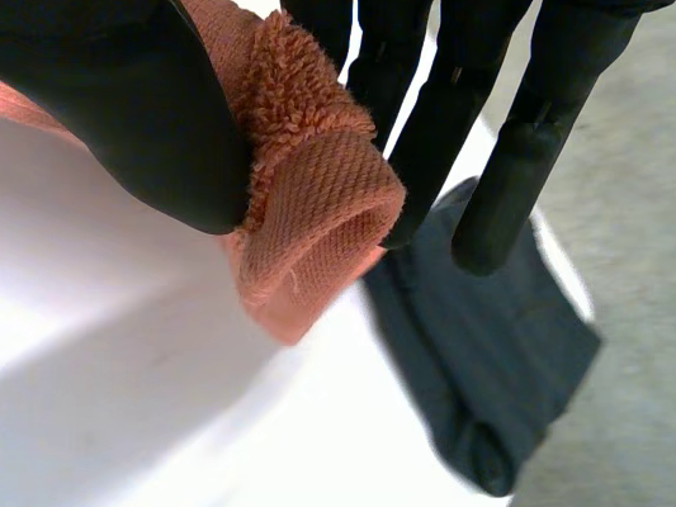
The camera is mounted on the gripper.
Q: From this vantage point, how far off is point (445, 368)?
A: It's roughly 14.8 in from the lens.
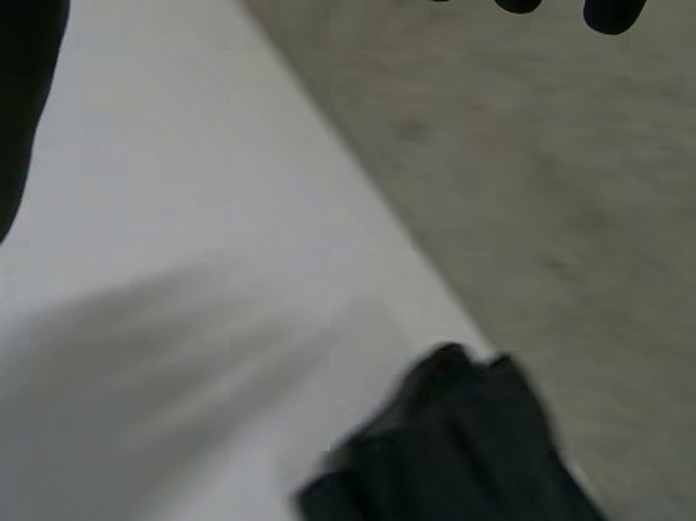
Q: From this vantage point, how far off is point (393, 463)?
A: It's roughly 11.2 in from the lens.
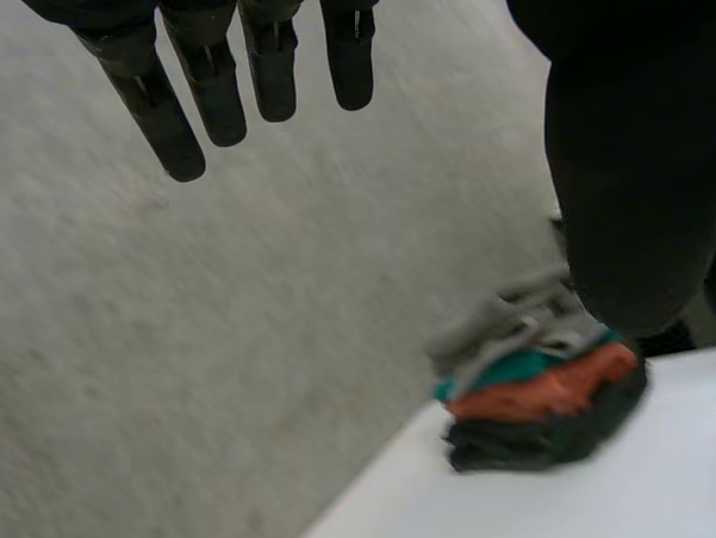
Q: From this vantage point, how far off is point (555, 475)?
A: It's roughly 21.4 in from the lens.
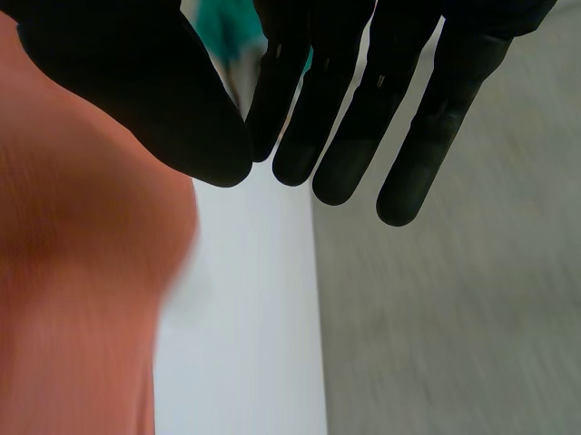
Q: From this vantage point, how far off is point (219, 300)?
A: It's roughly 14.2 in from the lens.
